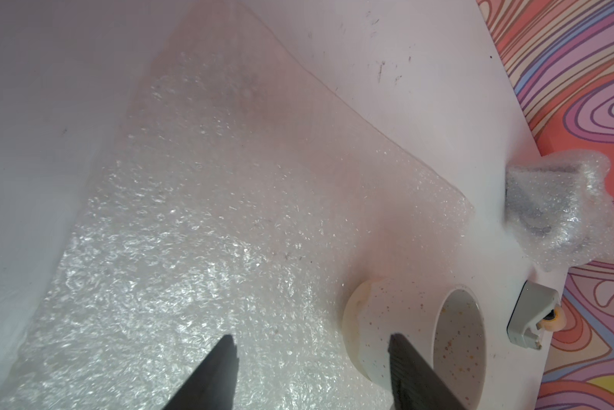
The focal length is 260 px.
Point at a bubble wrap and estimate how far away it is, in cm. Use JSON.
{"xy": [560, 212], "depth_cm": 37.2}
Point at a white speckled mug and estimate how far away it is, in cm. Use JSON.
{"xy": [434, 314], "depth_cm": 18.0}
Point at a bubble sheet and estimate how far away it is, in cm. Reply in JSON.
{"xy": [255, 202], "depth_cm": 20.0}
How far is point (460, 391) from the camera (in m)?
0.213
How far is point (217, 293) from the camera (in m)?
0.189
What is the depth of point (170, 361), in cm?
17.6
